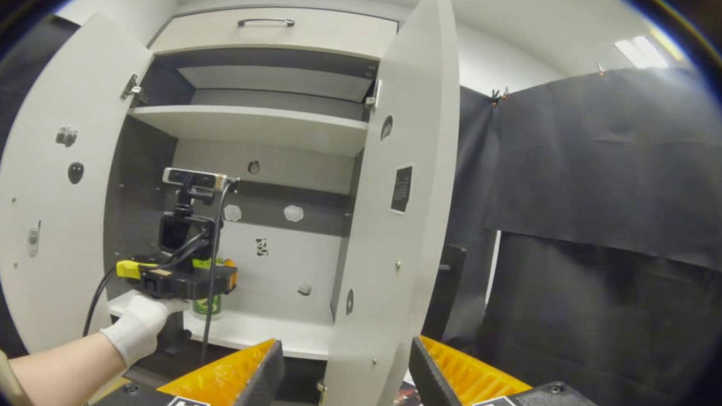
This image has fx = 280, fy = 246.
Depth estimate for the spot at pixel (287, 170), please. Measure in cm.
That's 66.9cm.
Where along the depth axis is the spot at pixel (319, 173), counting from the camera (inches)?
Depth: 26.9in.
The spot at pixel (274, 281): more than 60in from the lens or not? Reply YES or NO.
NO
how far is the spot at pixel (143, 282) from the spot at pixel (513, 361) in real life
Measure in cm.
approx 109.3cm
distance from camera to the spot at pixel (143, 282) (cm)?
It's about 21.9cm away.
